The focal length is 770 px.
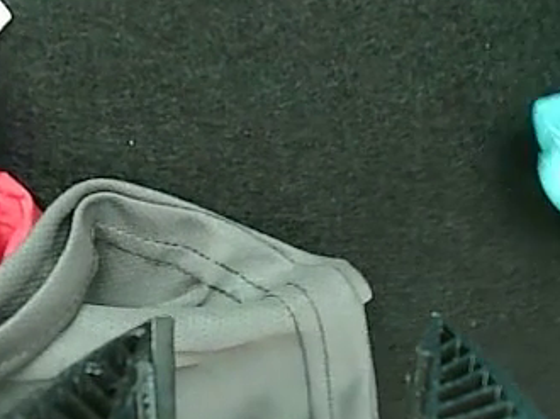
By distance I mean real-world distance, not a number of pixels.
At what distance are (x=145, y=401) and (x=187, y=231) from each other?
76mm

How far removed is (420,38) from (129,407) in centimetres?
11.3

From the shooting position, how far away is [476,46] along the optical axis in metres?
0.186

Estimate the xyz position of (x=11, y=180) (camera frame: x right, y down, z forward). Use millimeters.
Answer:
(-66, -7, 186)

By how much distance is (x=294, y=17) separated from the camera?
18.0 centimetres

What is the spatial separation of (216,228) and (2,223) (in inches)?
2.06

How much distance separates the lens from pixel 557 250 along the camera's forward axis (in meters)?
0.216

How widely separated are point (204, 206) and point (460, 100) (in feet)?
0.223

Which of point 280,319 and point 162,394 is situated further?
point 280,319

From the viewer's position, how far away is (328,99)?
0.619 ft

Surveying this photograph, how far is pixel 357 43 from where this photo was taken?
18.3cm

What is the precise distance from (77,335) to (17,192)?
0.126 ft

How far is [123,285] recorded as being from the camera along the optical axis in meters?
0.195

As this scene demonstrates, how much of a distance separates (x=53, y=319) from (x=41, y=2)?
7.1 cm

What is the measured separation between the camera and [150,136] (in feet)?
0.618

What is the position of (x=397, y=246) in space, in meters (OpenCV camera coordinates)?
(0.031, 0.010, 0.208)

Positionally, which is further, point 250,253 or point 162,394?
point 250,253

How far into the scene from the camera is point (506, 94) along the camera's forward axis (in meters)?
0.192

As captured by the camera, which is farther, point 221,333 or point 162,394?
point 221,333

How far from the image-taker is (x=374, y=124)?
0.192m

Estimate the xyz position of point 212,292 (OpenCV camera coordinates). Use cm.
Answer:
(-1.7, 2.2, 19.8)
